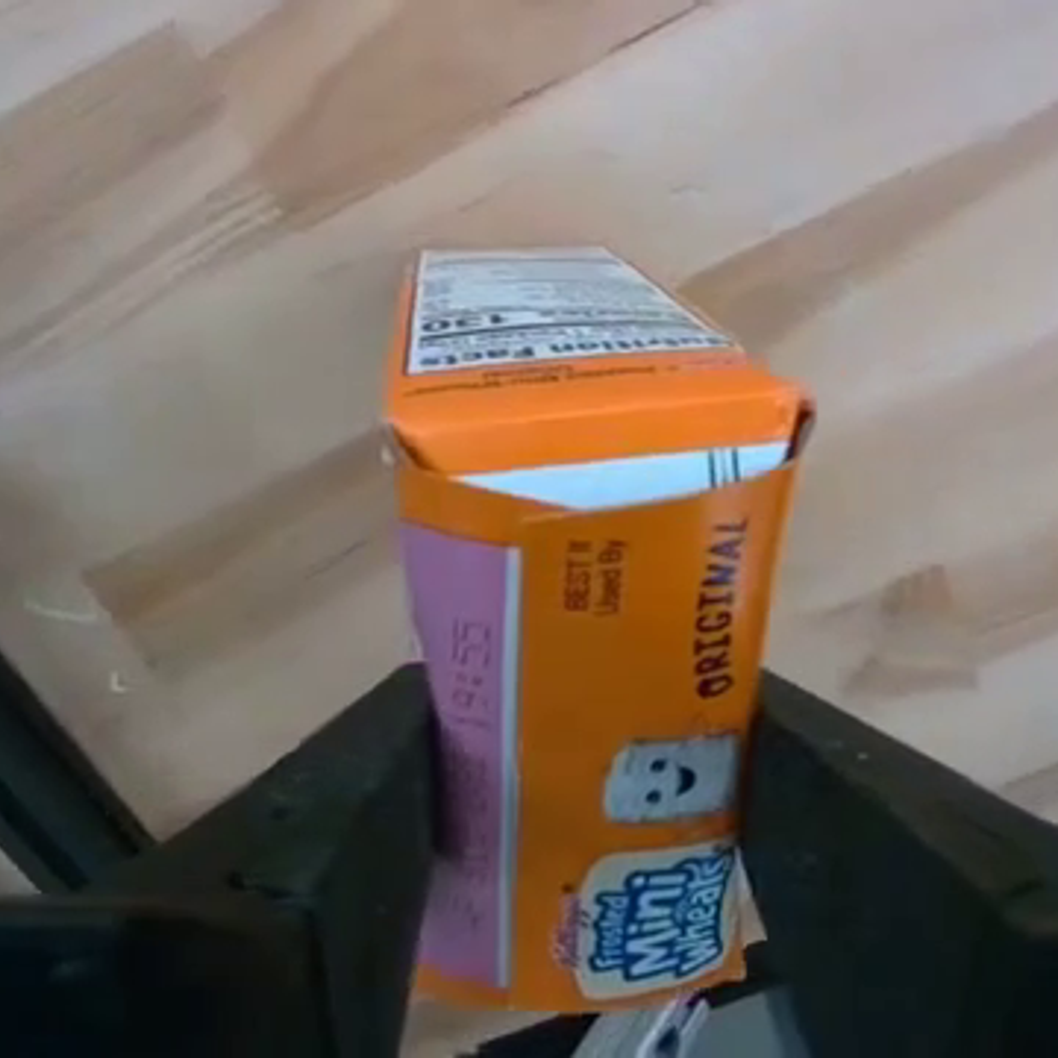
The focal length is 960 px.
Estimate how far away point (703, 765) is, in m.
0.094
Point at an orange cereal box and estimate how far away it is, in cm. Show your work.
Position in the image: (583, 615)
Opposite edges: (415, 628), (765, 628)
Size in the image = 765 - 415 = 350 px
Real size ~ 3.3 cm
Depth = focal length * real size / size in the image = 960 * 3.3 / 350 = 9.1 cm
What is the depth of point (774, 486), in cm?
8.4
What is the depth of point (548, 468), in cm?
8.3
